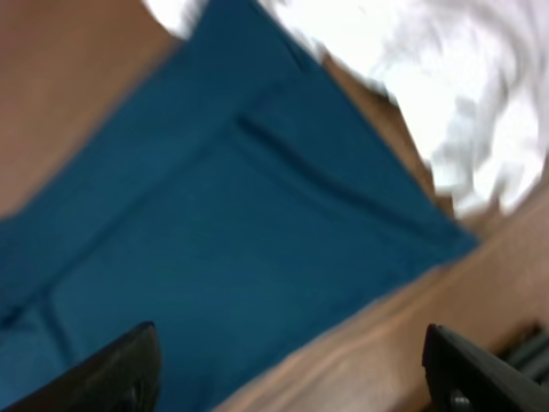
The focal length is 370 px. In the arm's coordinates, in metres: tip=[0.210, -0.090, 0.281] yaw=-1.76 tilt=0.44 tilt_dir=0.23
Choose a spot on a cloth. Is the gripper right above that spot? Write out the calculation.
Cloth: at (236, 218)
Spot straight below the gripper: (355, 232)
Offset right in the picture ≈ -0.128 m
Offset up in the picture ≈ 0.012 m
Picture right, in the arm's axes = (cos(yaw), sin(yaw)) = (cos(-1.76), sin(-1.76)) = (-0.188, -0.982)
Picture up, in the arm's axes = (-sin(yaw), cos(yaw)) = (0.982, -0.188)
Move = offset right × picture right + offset up × picture up = -0.128 × (-0.188, -0.982) + 0.012 × (0.982, -0.188) = (0.036, 0.123) m
New position = tip + move = (0.210, -0.090) + (0.036, 0.123) = (0.246, 0.033) m
Distance to move = √(0.036² + 0.123²) = 0.128 m
Lined up (within 0.02 m)? 0.128 ≥ 0.02, so no
